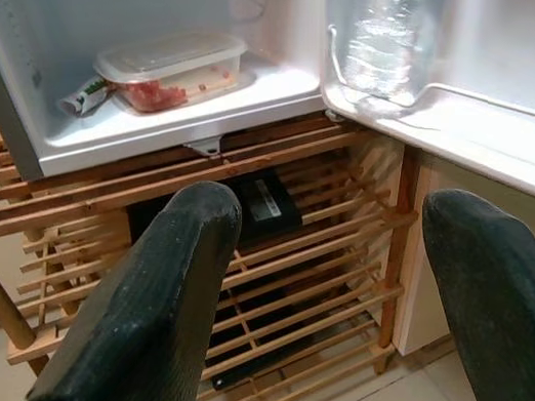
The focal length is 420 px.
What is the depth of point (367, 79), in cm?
41.4
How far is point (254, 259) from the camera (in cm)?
63.6
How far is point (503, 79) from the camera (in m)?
0.37
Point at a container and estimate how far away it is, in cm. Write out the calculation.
Position in the image: (160, 74)
Endpoints: (115, 84), (241, 54)
Size in pixels = √((241 − 115)² + (84 − 54)²) = 130 px
True size ≈ 16.8 cm
Distance from the camera = focal length × true size ÷ size in pixels = 420 × 16.8 ÷ 130 = 54.3 cm
